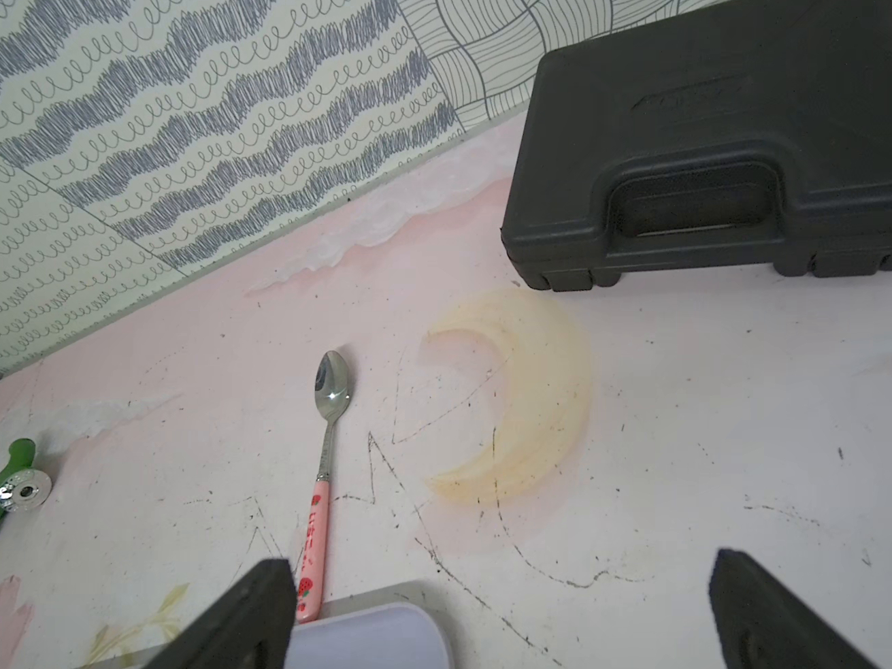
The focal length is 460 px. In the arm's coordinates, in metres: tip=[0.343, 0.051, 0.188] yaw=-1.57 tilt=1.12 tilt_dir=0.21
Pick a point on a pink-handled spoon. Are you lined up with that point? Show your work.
Pink-handled spoon: pixel (325, 484)
Spot straight below the gripper: (632, 631)
Error right in the image ≈ -0.203 m
Error up in the image ≈ 0.085 m
Image right, in the arm's axes = (cos(yaw), sin(yaw)) = (cos(-1.57), sin(-1.57)) = (0.001, -1.000)
Image up, in the arm's axes = (-sin(yaw), cos(yaw)) = (1.000, 0.001)
Move = error right × image right + error up × image up = -0.203 × (0.001, -1.000) + 0.085 × (1.000, 0.001) = (0.085, 0.203) m
New position = tip + move = (0.343, 0.051) + (0.085, 0.203) = (0.428, 0.254) m
Distance to move = √(0.085² + 0.203²) = 0.220 m
Lined up (within 0.02 m)? 0.220 ≥ 0.02, so no
